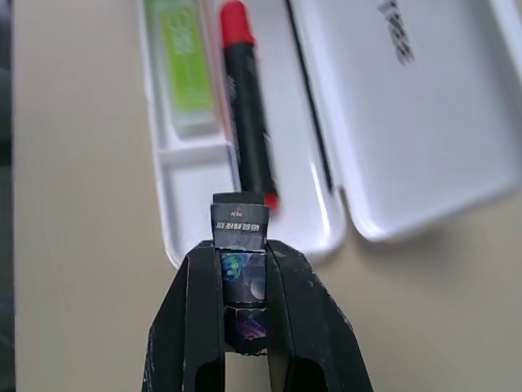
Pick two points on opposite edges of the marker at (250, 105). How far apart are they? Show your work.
Real size ≈ 1.6 cm
Endpoints: (231, 109), (262, 104)
Size in pixels = √((262 − 231)² + (109 − 104)²) = 31 px
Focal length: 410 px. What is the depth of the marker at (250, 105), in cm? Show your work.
Depth = focal length × real size ÷ size in pixels = 410 × 1.6 ÷ 31 = 21.2 cm
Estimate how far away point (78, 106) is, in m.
0.227
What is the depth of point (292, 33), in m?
0.233
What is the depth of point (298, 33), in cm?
23.1
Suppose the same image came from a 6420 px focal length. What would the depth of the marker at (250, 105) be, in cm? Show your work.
Depth = focal length × real size ÷ size in pixels = 6420 × 1.6 ÷ 31 = 331.4 cm
